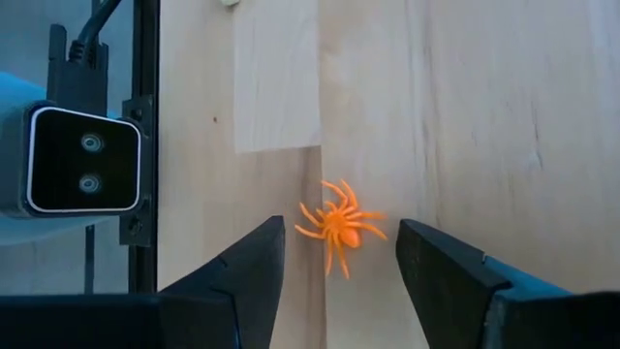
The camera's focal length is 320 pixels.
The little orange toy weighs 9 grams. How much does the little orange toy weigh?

The little orange toy weighs 9 grams.

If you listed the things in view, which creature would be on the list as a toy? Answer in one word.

Spider

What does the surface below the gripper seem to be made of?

It seems to be made of pale wood.

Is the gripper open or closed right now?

The gripper is open, with a gap between its two fingers.

